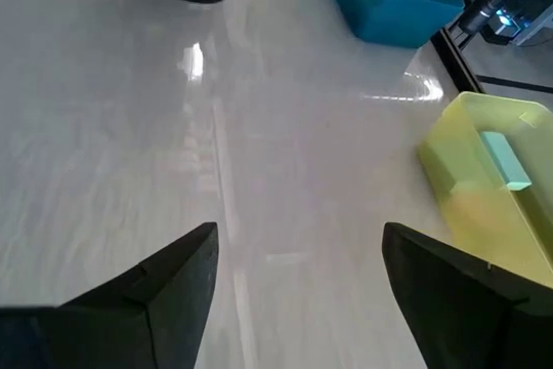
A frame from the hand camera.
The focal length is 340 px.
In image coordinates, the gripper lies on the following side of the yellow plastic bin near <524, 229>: left.
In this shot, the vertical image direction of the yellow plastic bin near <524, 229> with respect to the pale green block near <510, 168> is down.
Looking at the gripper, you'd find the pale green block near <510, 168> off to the right in this shot.
